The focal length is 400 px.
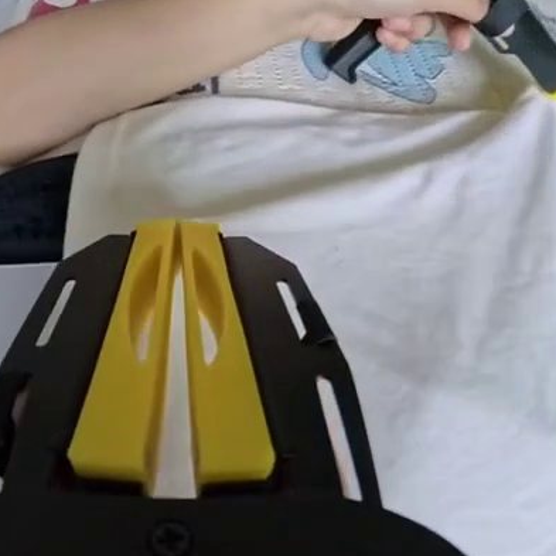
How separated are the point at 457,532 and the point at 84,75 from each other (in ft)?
1.256

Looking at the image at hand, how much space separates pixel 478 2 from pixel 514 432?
0.940ft

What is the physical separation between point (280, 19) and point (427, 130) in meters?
0.147

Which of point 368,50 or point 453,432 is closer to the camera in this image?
point 453,432

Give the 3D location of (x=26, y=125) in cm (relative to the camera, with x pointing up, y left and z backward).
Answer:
(11.3, 18.4, -24.3)

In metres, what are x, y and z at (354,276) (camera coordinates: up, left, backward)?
(0.000, -0.049, -0.257)

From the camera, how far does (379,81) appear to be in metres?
0.335

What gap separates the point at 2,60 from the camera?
0.703 feet

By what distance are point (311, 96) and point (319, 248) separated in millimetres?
141

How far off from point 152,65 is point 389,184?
7.51 inches

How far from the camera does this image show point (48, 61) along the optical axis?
0.223m

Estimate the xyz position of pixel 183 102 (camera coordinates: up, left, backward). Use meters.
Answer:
(0.134, 0.069, -0.282)

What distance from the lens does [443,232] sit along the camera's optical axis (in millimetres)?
280

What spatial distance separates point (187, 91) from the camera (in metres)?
0.291

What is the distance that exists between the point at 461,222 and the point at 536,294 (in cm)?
7.9

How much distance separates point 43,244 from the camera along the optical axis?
24.4 cm

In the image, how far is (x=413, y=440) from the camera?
219 millimetres

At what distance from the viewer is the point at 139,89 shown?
0.259 metres

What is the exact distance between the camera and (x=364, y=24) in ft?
0.961
